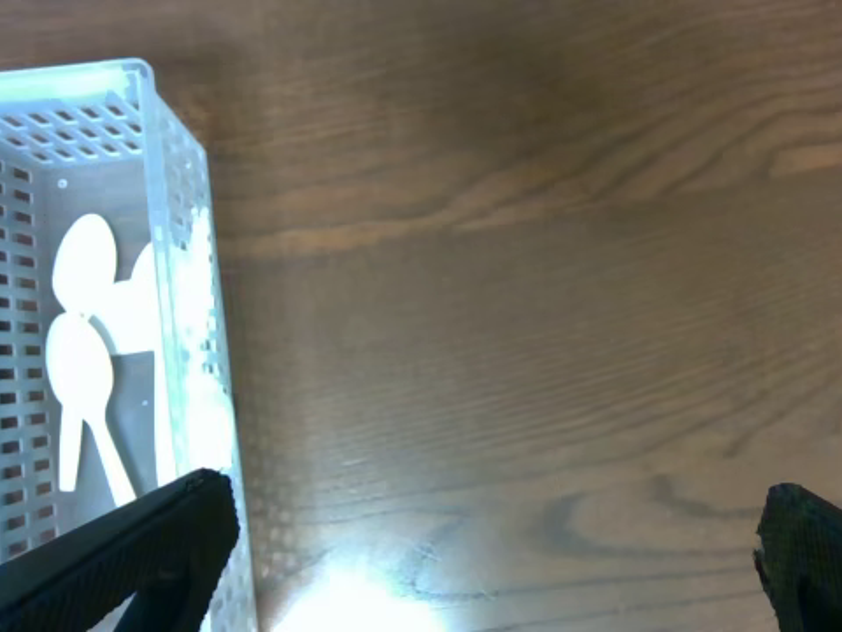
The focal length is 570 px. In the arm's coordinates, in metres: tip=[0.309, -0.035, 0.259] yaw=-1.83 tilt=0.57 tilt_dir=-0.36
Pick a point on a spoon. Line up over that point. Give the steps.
Spoon: pixel (79, 366)
Where the gripper would land: (467, 425)
Gap right in the image ≈ -0.236 m
Gap up in the image ≈ 0.034 m
Image right, in the arm's axes = (cos(yaw), sin(yaw)) = (cos(-1.83), sin(-1.83)) = (-0.256, -0.967)
Image up, in the arm's axes = (-sin(yaw), cos(yaw)) = (0.967, -0.256)
Move = gap right × image right + gap up × image up = -0.236 × (-0.256, -0.967) + 0.034 × (0.967, -0.256) = (0.093, 0.220) m
Goal = tip + move = (0.309, -0.035) + (0.093, 0.220) = (0.402, 0.185) m
Length of the move = √(0.093² + 0.220²) = 0.239 m
Lined up before moving (within 0.02 m)? 0.239 ≥ 0.02, so no
